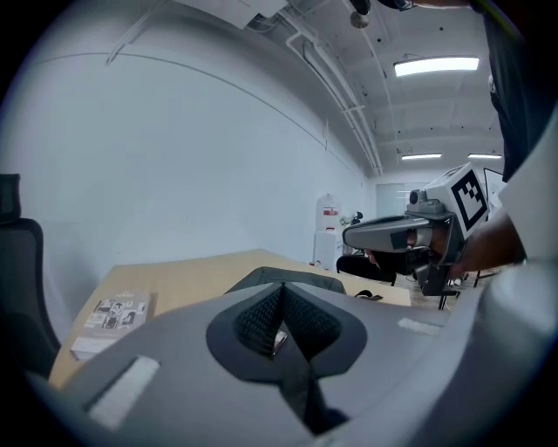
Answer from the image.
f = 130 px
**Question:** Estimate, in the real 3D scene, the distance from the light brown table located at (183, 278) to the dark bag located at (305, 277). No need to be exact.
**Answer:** Approx. 0.49 meters

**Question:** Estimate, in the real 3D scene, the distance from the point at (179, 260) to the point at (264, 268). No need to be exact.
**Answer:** Approx. 0.58 meters

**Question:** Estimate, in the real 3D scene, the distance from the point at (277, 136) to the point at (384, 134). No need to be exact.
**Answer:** Approx. 3.66 meters

